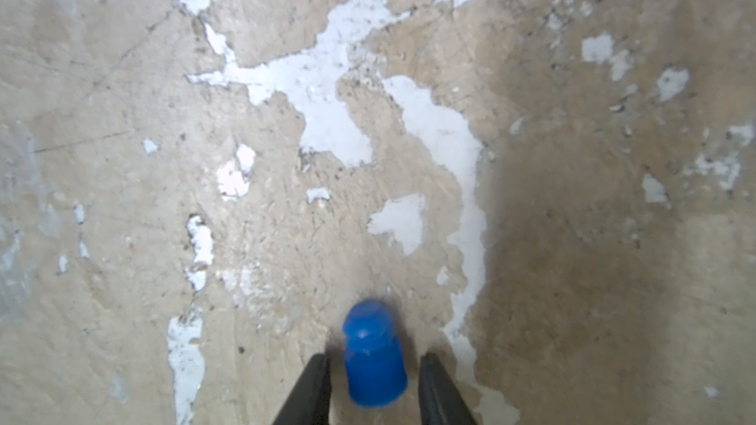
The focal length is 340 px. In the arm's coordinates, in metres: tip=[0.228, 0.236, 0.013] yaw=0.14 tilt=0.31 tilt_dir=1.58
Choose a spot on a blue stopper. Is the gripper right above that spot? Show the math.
Blue stopper: at (373, 362)
Where the gripper would land: (374, 375)
Offset right in the picture ≈ -0.001 m
Offset up in the picture ≈ 0.008 m
Picture right, in the arm's axes = (cos(yaw), sin(yaw)) = (cos(0.14), sin(0.14)) = (0.990, 0.140)
Picture up, in the arm's axes = (-sin(yaw), cos(yaw)) = (-0.140, 0.990)
Move = offset right * picture right + offset up * picture up = -0.001 * (0.990, 0.140) + 0.008 * (-0.140, 0.990) = (-0.002, 0.008) m
Goal = tip + move = (0.228, 0.236) + (-0.002, 0.008) = (0.226, 0.244) m
Length of the move = sqrt((-0.002)^2 + 0.008^2) = 0.008 m
Lined up (within 0.02 m)? 0.008 < 0.02, so yes
